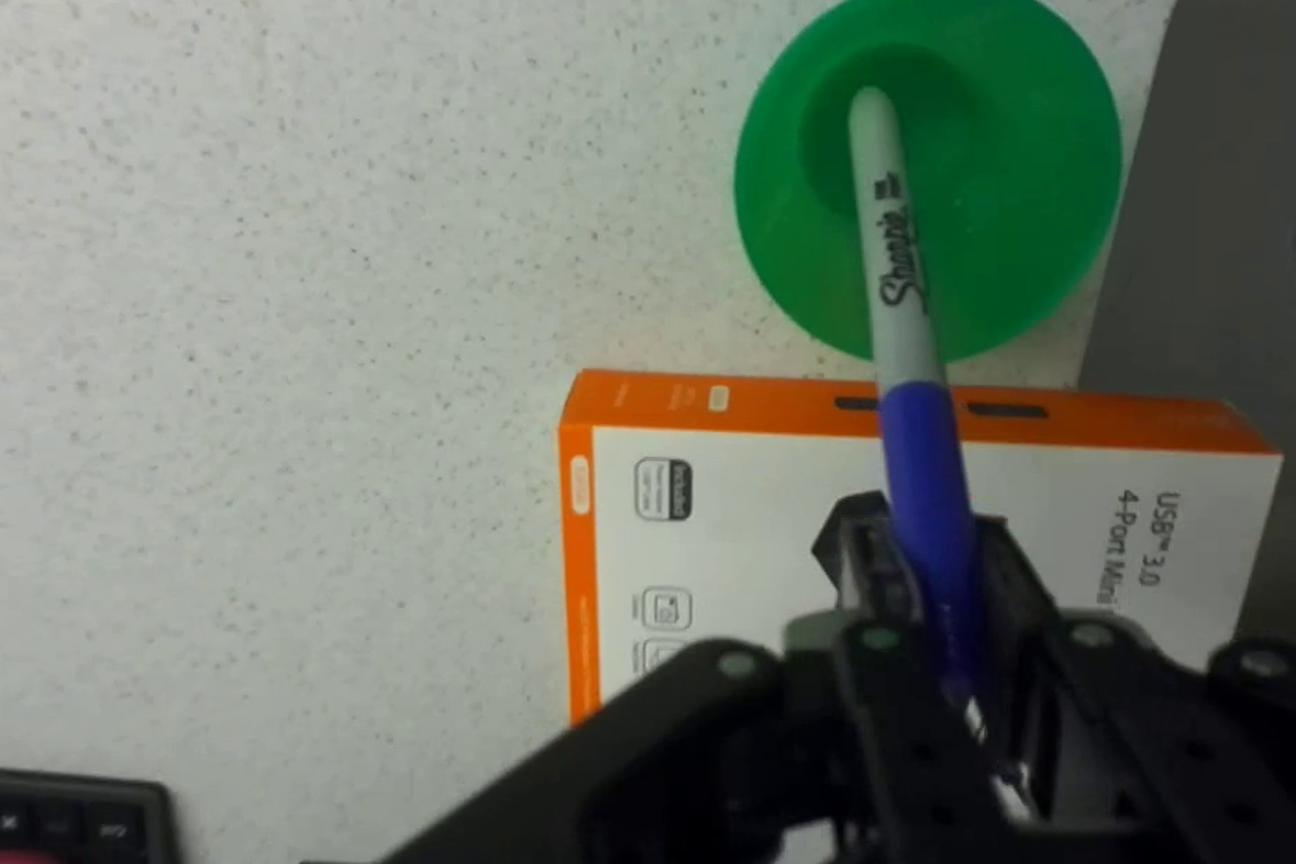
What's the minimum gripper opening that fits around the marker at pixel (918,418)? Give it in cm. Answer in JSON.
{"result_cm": 1.1}

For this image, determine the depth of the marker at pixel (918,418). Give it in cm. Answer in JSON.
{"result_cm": 17.0}

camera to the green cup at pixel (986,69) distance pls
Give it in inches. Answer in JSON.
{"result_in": 7.9}

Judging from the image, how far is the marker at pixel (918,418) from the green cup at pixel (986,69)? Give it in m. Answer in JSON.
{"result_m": 0.079}

